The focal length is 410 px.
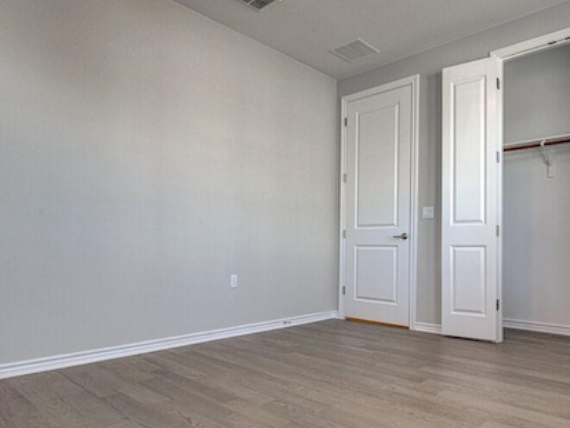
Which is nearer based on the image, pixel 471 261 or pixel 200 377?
pixel 200 377

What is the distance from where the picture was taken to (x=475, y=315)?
3.53 m

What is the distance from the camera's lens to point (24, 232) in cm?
263

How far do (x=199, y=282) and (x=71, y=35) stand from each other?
198 centimetres

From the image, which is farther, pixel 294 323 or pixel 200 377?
pixel 294 323

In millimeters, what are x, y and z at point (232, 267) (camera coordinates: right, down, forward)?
(-469, 489, 3753)

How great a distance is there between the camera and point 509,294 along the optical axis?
4.16 metres

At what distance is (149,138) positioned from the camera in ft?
10.7

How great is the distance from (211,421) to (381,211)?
310 cm

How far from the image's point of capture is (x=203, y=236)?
140 inches

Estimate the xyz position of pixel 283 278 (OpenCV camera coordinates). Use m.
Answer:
(-0.01, 0.66, 4.20)

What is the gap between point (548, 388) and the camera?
2211 mm

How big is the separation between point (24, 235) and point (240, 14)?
7.96 feet

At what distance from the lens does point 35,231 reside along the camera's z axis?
267 cm

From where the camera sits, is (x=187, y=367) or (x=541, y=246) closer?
(x=187, y=367)

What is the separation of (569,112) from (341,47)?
89.6 inches

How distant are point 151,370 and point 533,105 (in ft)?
14.0

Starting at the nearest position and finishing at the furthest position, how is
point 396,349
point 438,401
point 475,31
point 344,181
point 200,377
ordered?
point 438,401 → point 200,377 → point 396,349 → point 475,31 → point 344,181

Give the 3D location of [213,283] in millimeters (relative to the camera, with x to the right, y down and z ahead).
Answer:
(-617, 612, 3592)

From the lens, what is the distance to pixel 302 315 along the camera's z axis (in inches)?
172

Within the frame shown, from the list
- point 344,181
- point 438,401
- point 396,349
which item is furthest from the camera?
point 344,181

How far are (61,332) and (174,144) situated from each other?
1605 mm

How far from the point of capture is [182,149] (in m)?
3.47
